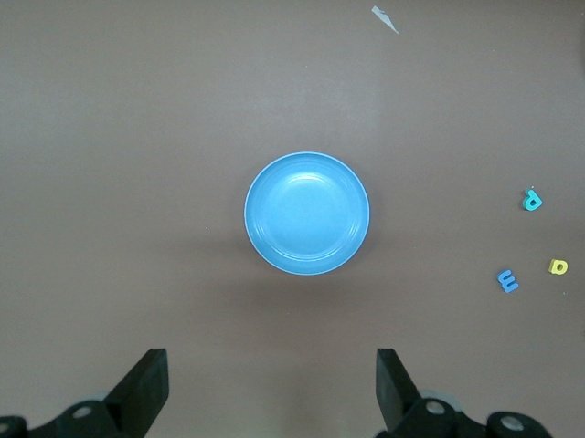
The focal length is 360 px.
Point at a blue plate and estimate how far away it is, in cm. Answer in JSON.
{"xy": [307, 207], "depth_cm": 57.4}
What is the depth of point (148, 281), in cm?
60.4
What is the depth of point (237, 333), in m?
0.618
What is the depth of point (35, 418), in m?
0.648
